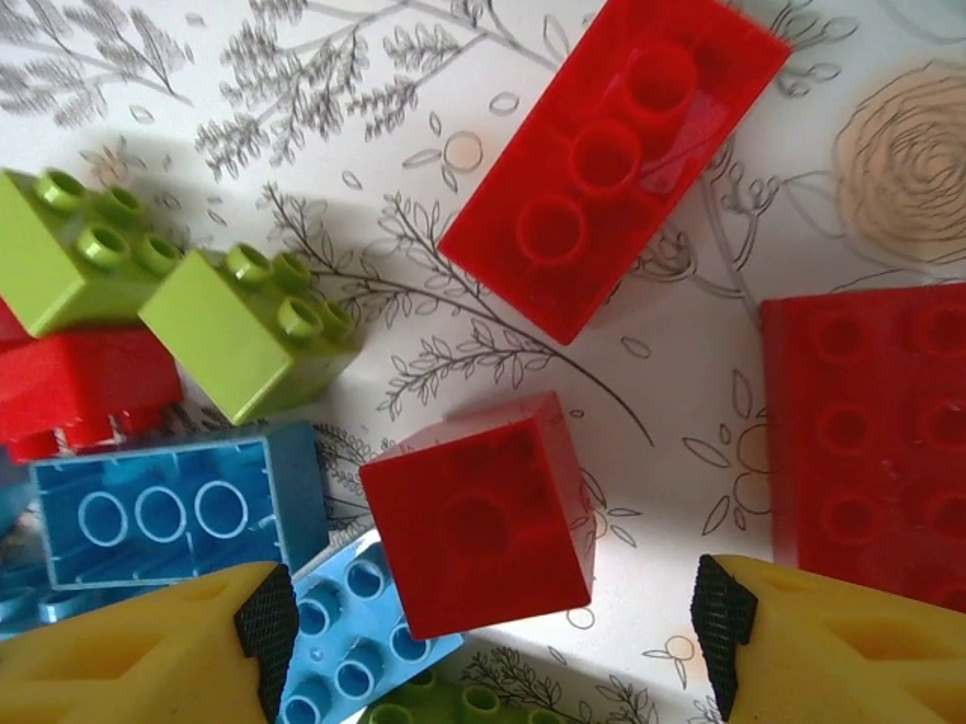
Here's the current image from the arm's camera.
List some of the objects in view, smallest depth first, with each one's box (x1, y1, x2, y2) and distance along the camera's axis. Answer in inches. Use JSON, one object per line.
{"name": "red toy brick", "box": [361, 392, 596, 638], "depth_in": 3.9}
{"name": "red toy brick", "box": [762, 284, 966, 612], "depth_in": 4.0}
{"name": "red toy brick", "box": [441, 0, 789, 344], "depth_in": 4.2}
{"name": "green toy brick", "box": [140, 244, 359, 424], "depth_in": 4.5}
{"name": "green toy brick", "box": [0, 170, 181, 336], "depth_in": 4.8}
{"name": "red toy brick", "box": [0, 327, 183, 463], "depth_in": 5.0}
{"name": "blue toy brick", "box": [276, 531, 463, 724], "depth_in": 5.1}
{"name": "blue toy brick", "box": [32, 422, 329, 590], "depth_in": 5.5}
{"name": "blue toy brick", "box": [0, 448, 33, 537], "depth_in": 6.4}

